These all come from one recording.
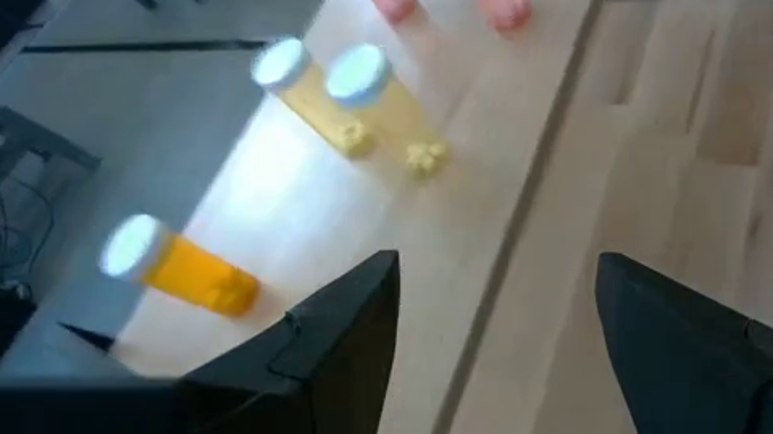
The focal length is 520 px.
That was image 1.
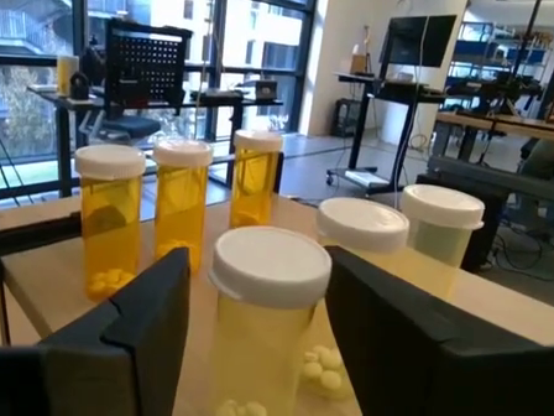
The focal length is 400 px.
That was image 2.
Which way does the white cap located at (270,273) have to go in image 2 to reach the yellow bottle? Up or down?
up
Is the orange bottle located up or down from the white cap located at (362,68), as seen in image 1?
down
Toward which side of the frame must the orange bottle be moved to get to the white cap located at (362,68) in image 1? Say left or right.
right
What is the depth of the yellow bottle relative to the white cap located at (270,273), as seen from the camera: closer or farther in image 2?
farther
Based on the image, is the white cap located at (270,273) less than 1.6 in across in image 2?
yes
